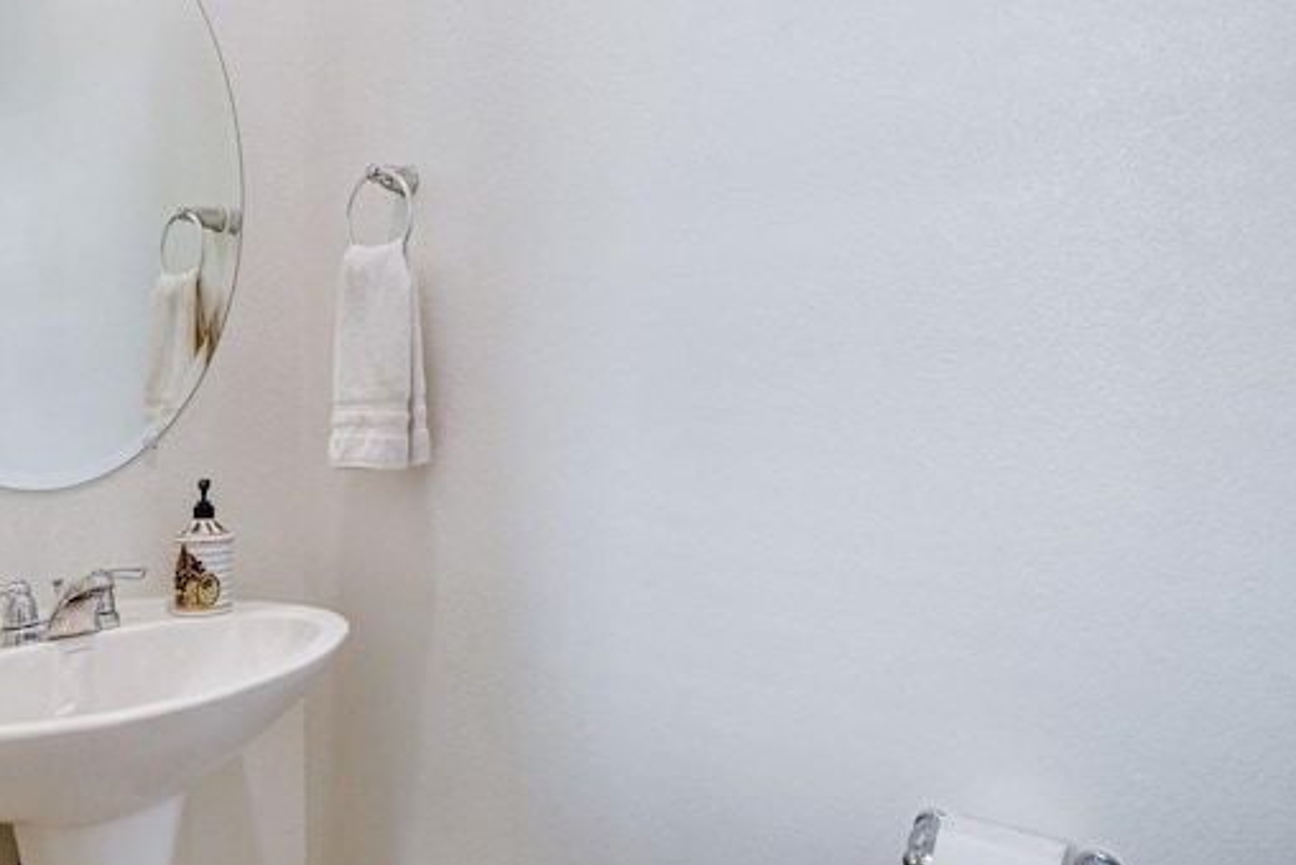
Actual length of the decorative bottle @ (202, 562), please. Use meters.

0.179 meters end to end.

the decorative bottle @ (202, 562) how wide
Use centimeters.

Something like 7.9 centimeters.

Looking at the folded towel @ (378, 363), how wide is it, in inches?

Approximately 4.8 inches.

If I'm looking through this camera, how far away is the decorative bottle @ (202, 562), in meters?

1.633 meters from the camera.

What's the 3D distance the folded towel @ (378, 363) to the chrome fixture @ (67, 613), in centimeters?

Close to 49.6 centimeters.

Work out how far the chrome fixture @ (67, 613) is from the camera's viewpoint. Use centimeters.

It's roughly 148.7 centimeters from the lens.

